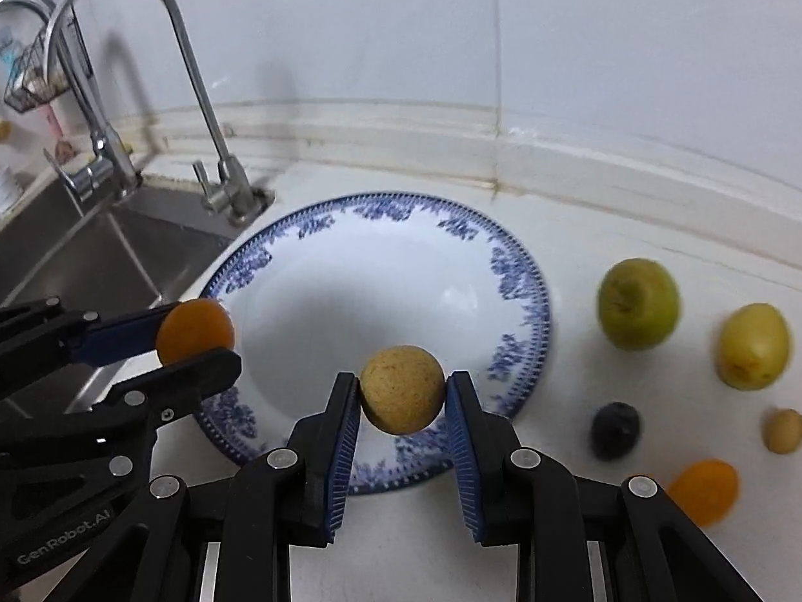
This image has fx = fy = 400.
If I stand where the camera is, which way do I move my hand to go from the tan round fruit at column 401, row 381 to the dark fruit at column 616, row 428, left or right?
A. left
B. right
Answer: B
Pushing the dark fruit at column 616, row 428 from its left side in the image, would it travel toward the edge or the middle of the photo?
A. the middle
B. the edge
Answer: B
